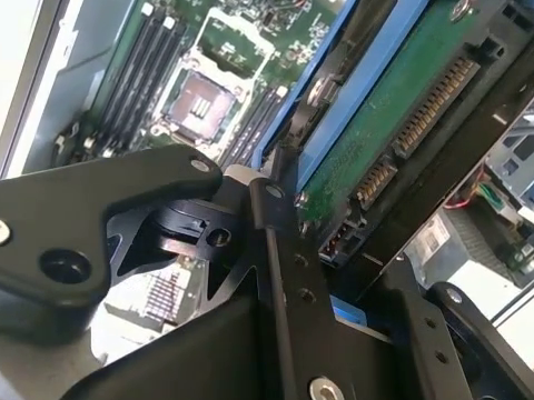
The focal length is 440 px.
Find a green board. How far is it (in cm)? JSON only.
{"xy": [425, 55], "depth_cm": 10.7}
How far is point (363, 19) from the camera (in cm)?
15.9
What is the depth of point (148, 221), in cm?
10.2
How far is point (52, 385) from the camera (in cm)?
6.0
